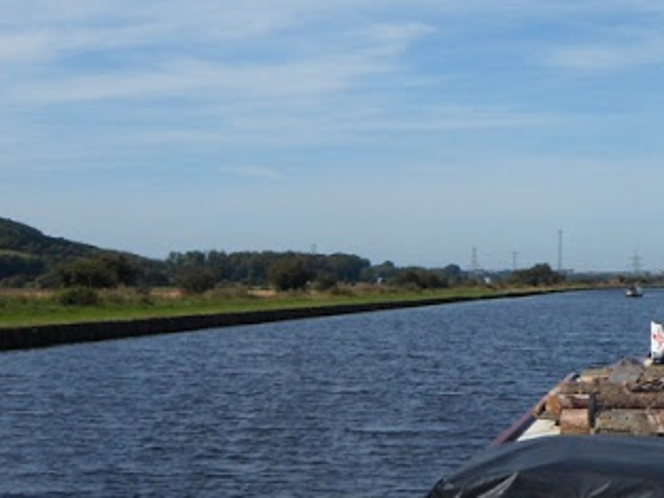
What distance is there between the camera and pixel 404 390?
37.9 m

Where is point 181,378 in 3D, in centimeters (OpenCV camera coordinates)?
(-438, 380, 4224)

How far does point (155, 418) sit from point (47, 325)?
2951 cm

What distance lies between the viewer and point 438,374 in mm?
44079

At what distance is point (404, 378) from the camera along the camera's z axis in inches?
1665

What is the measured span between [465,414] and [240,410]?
5229 millimetres

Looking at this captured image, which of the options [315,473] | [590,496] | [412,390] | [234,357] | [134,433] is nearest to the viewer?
[590,496]

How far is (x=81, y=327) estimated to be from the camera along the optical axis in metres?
62.4

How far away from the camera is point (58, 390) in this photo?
124ft

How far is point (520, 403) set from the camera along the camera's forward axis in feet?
114

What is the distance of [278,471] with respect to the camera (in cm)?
2335

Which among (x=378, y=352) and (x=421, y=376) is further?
(x=378, y=352)

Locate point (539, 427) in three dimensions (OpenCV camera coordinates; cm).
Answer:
(308, 264, 2076)

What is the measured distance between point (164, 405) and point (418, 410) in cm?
602

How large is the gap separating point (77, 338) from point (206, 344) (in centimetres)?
543

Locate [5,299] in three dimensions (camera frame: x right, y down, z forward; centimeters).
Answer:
(-1691, 266, 7610)

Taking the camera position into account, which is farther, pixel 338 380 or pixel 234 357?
pixel 234 357

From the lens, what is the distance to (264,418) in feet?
103

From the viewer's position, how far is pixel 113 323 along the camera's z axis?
66.2 meters

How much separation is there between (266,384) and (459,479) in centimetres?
2787

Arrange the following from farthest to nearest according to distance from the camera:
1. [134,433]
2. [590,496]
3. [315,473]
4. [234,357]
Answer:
[234,357], [134,433], [315,473], [590,496]

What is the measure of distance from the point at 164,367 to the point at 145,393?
9.07 metres

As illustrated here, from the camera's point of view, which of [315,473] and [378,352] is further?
[378,352]
